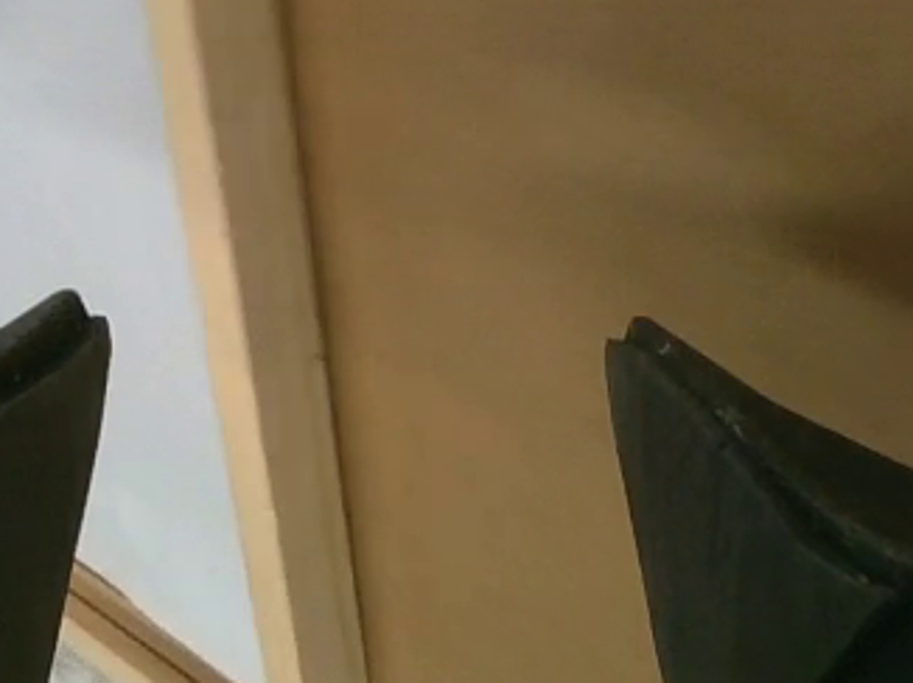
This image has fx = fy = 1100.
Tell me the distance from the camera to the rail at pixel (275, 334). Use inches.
9.4 in.
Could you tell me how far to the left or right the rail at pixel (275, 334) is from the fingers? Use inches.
0.8 in to the left.
